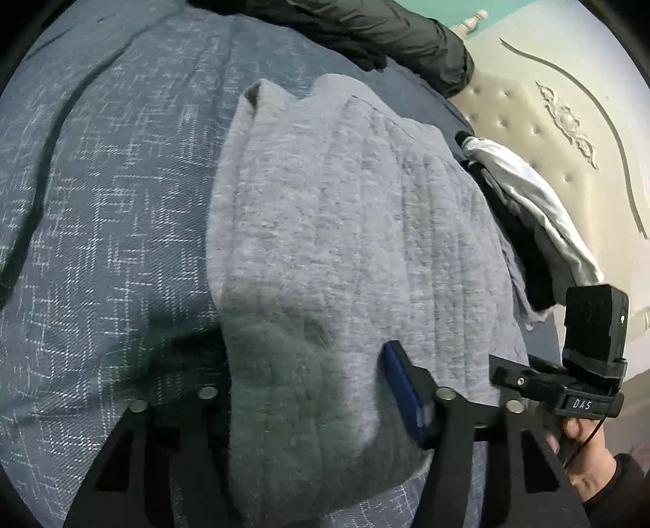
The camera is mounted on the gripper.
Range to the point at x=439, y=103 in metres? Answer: It's roughly 0.648 m from the lens.
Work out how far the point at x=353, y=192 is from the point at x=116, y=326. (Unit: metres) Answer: That's roughly 0.129 m.
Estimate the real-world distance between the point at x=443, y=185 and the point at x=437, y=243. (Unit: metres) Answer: Close to 0.049 m.
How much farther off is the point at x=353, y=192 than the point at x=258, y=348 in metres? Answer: By about 0.037 m.
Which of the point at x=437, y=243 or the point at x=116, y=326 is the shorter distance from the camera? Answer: The point at x=116, y=326 sits closer.
